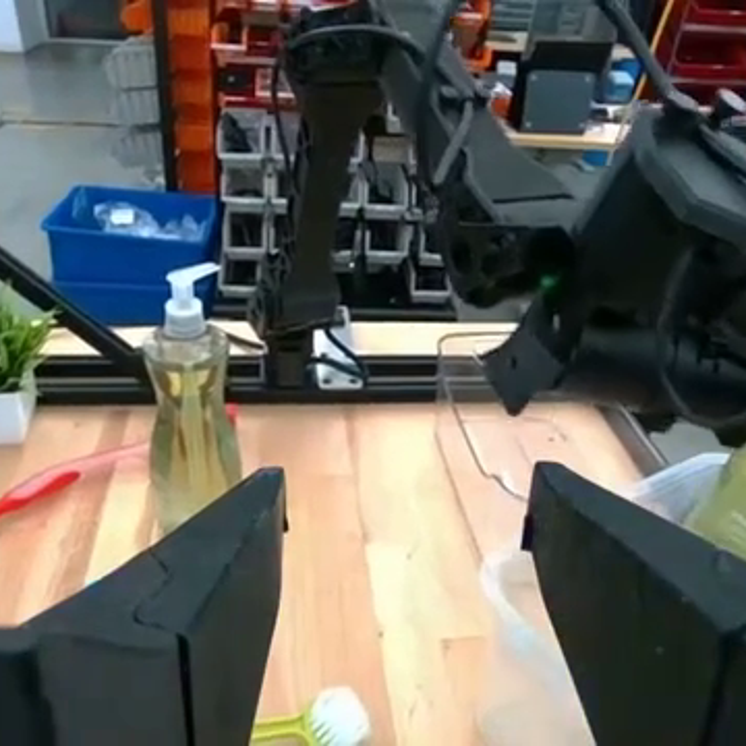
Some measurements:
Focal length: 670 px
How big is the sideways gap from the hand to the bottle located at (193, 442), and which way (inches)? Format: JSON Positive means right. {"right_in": -4.9}
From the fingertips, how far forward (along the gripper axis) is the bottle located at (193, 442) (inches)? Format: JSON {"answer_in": 14.8}
